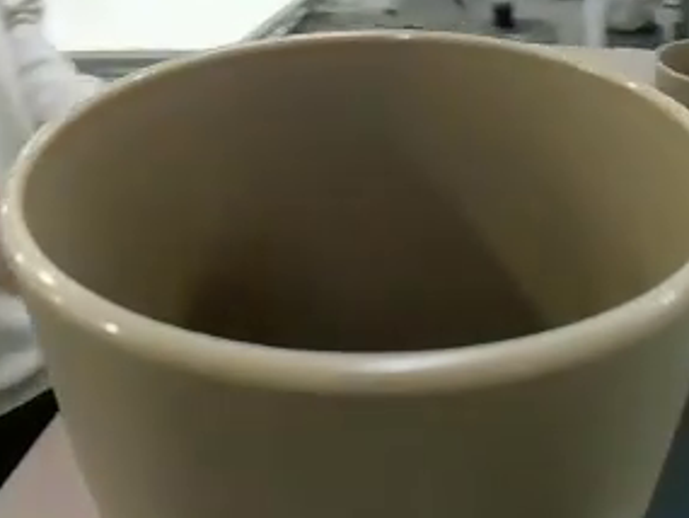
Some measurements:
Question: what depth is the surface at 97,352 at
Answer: It's roughly 0.069 metres from the lens.

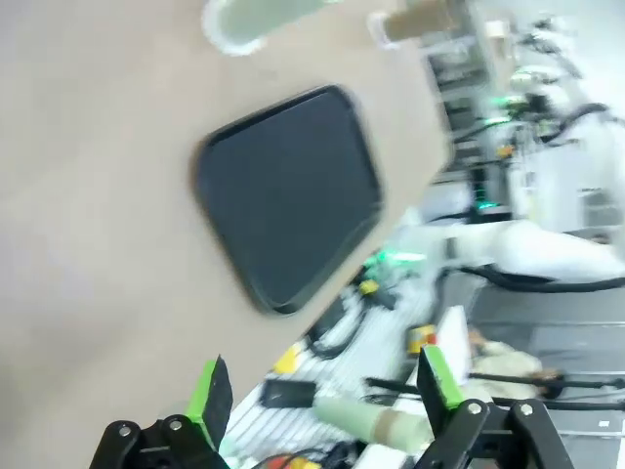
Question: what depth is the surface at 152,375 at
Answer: It's roughly 0.342 metres from the lens.

